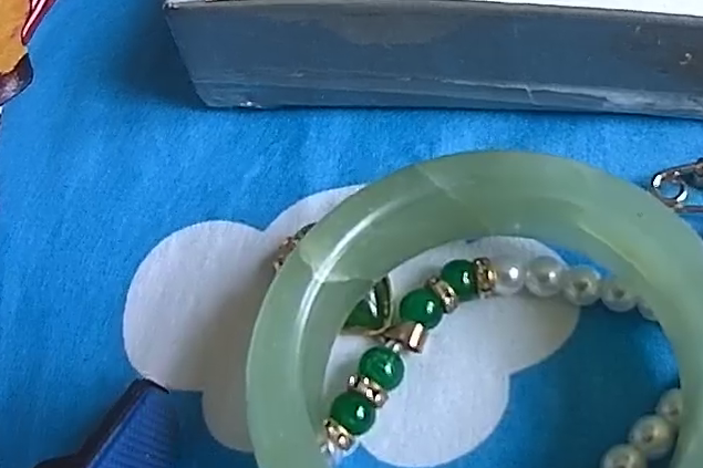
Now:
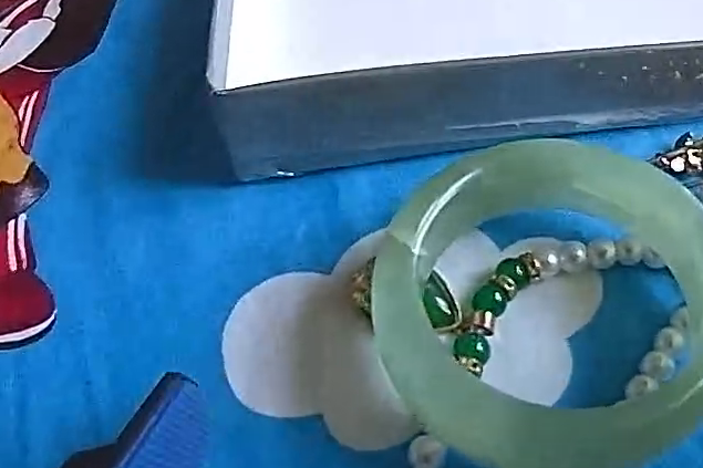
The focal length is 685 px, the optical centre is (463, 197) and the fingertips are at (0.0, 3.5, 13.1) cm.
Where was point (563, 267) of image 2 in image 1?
[527, 285]
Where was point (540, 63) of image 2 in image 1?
[589, 20]
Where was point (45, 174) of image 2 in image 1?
[33, 68]
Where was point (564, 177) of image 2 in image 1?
[545, 203]
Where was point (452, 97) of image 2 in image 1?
[468, 45]
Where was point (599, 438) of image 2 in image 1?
out of view
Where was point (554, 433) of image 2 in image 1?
out of view
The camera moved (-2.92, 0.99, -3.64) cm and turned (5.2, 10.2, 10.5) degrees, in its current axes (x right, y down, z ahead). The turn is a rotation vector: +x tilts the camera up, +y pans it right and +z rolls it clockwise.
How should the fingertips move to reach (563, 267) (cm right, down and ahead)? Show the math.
In image 1: (527, 285)
Lens distortion: small
Corrected for the turn = (527, 285) rotated by (-5.2, -10.2, -10.5) degrees = (426, 346)
Parallax in x = 426 - 563 = -137 px
Pixels from centre = 426 - 463 = -37 px
Depth = (focal length * move right - pixels from centre * move ahead) / parallax = (685 * (-2.92) - (-37) * (-3.64)) / (-137) = (-2000.2 - 134.68) / (-137) = -2134.88 / (-137) = 15.6 cm
Right of the camera = (x - centre x) * depth / focal length = (563 - 463) * 15.6 / 685 = 2.3 cm
Down from the camera = (y - centre y) * depth / focal length = (267 - 197) * 15.6 / 685 = 1.6 cm
From the fingertips = (right, down, depth) - fingertips = (2.3, 1.6, 15.6) - (0.0, 3.5, 13.1) = (2.3, -1.9, 2.5) cm
Between the fingers? no
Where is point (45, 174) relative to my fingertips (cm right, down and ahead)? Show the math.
In image 1: (33, 68)
Lens distortion: too large to triangulate
Estimated depth ≈ 18.3 cm
Right of the camera ≈ -12.9 cm
Down from the camera ≈ -0.7 cm
From the fingertips = (right, down, depth) - fingertips = (-12.9, -0.7, 18.3) - (0.0, 3.5, 13.1) = (-12.9, -4.2, 5.2) cm
Between the fingers? no
